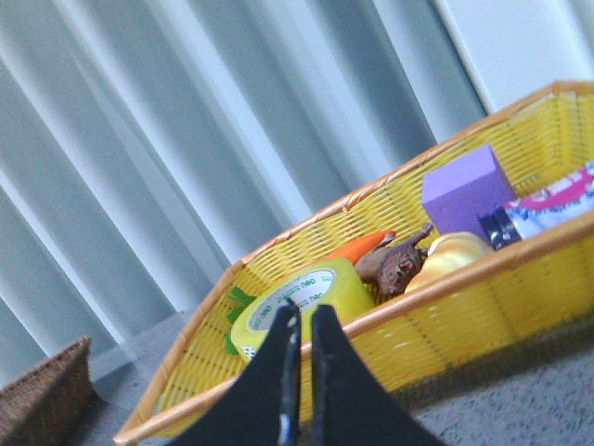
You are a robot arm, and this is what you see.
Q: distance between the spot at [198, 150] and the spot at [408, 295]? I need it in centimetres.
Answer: 53.4 centimetres
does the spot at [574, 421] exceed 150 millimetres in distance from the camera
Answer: Yes
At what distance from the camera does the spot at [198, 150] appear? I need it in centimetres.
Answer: 69.1 centimetres
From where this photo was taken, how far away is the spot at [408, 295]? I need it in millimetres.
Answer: 218 millimetres
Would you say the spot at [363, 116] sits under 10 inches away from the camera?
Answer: No
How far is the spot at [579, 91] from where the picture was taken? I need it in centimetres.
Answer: 37.0 centimetres
